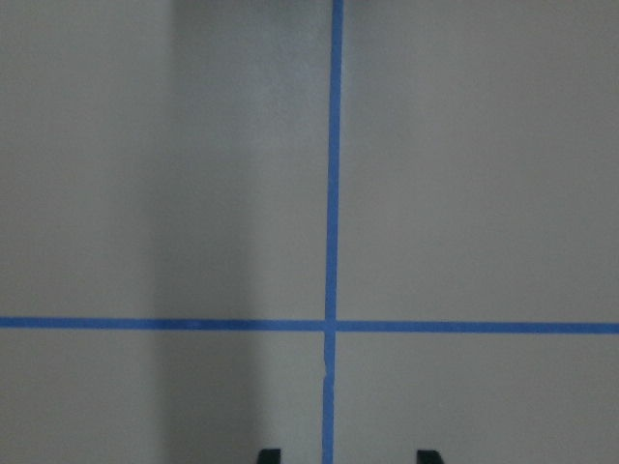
What's the range from the camera to the spot at pixel x=234, y=312?
Answer:
~40 cm.
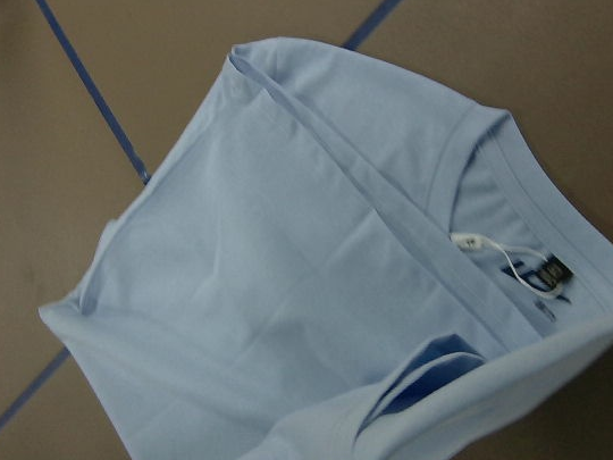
What's the range from the camera to the spot at pixel x=43, y=277?
Answer:
~51 cm.
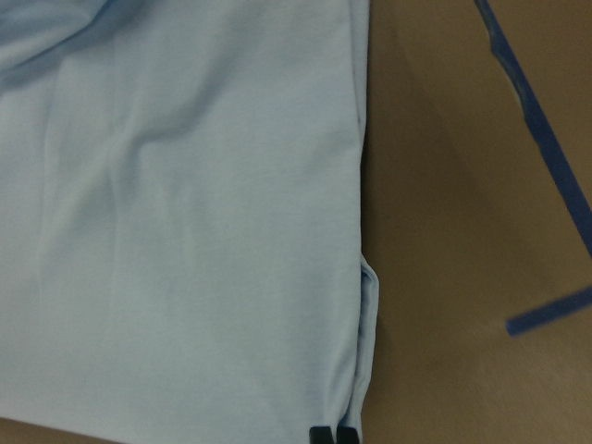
What's the range from the camera to the spot at pixel x=132, y=215?
Answer:
~26 cm.
